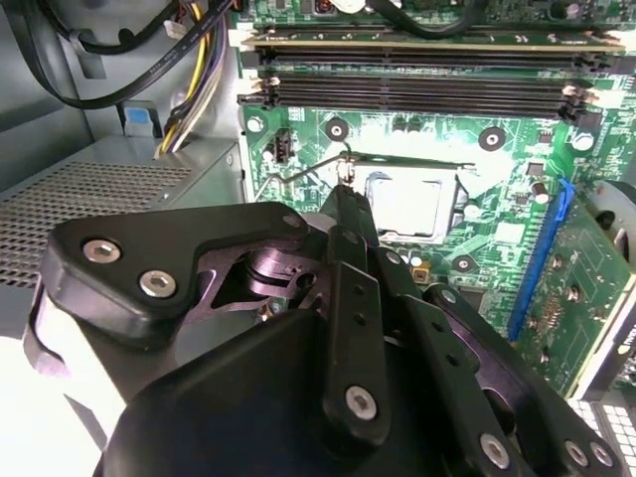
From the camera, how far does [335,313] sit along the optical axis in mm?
82

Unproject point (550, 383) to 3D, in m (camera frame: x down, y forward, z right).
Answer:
(0.069, 0.183, 0.110)

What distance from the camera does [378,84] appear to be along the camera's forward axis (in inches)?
7.04

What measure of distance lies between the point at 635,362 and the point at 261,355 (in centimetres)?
27.1

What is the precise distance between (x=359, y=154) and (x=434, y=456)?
158 mm

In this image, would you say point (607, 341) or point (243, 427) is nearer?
point (243, 427)

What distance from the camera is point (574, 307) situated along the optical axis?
166mm

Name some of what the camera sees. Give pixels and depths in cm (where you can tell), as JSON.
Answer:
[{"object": "cpu", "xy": [406, 204], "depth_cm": 20.8}, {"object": "thin wire socket lever", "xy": [312, 169]}]

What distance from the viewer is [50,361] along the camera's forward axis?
7.9cm

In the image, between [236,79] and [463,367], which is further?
[236,79]

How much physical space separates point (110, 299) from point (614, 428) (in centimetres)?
29.3

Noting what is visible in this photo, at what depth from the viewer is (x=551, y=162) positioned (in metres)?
0.185

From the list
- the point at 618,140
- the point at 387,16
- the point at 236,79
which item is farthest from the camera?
the point at 236,79

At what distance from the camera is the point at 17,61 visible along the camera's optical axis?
19.2cm

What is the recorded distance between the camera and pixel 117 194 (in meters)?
0.175

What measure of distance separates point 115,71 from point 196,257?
0.621 ft

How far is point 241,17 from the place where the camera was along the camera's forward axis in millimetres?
178

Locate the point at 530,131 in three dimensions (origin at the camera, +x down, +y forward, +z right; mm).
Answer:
(-48, 180, 98)
